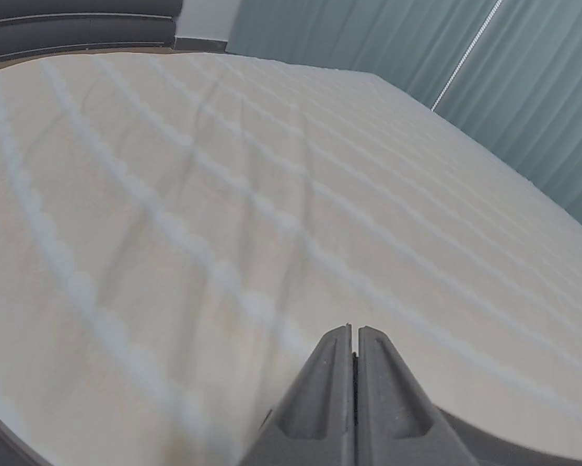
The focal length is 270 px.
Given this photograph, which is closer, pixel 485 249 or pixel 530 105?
pixel 485 249

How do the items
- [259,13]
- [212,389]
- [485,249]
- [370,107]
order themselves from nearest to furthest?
[212,389], [485,249], [370,107], [259,13]

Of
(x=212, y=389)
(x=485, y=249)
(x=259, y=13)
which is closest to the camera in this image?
(x=212, y=389)

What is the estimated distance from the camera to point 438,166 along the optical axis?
497 mm

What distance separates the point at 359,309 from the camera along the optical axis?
8.22 inches

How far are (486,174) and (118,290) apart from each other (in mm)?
816

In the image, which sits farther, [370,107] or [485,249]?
[370,107]

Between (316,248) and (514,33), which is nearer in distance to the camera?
(316,248)

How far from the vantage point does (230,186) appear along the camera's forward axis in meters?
0.25

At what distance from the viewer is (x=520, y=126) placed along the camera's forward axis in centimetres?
98.9

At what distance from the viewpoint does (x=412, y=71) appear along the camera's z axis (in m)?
1.19

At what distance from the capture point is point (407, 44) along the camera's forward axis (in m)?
1.14

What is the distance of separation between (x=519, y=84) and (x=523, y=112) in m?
0.15

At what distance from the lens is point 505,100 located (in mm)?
978

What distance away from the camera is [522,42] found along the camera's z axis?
79.6 cm

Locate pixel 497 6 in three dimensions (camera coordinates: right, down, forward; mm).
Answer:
(963, -1111, 780)

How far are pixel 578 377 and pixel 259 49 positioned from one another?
224.9cm

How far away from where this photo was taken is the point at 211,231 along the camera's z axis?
0.21 metres

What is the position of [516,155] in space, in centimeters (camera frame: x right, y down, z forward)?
(117.2, -38.8, 105.8)

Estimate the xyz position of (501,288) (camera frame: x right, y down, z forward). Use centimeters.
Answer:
(26.3, 8.1, 27.9)

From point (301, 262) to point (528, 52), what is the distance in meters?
1.55

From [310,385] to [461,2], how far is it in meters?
1.66

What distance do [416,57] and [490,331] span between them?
1461 millimetres
